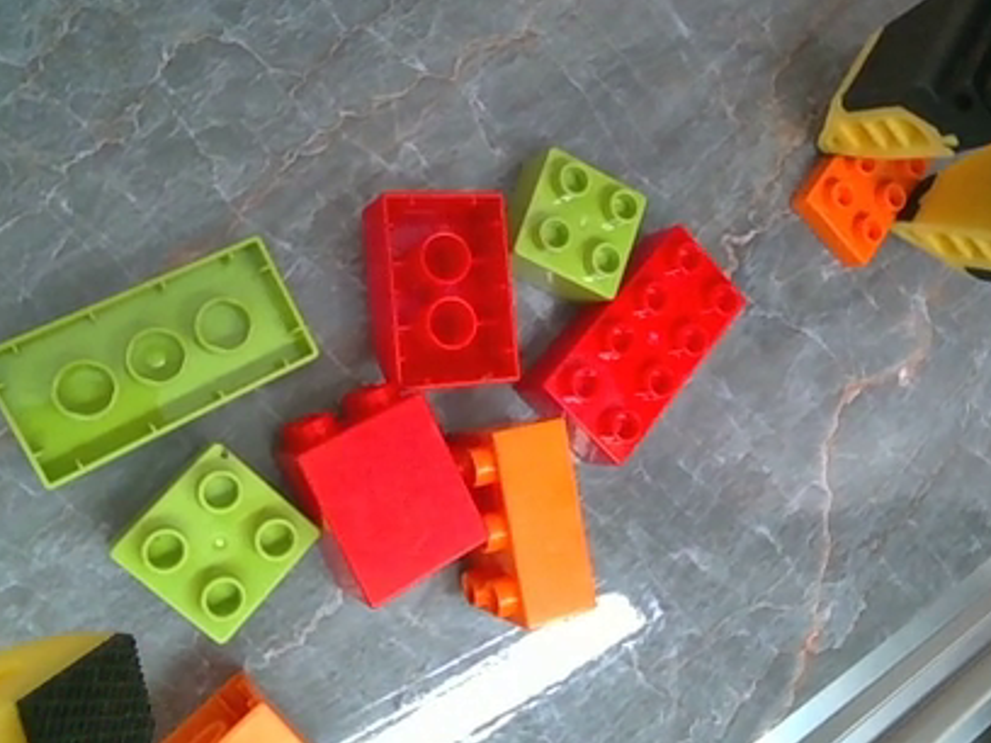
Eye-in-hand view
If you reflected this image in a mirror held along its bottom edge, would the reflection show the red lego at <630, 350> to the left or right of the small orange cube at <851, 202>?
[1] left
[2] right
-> [1] left
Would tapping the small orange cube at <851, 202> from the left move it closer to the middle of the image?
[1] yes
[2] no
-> [2] no
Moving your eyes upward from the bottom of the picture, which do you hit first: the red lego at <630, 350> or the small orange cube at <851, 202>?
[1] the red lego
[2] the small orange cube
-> [1] the red lego
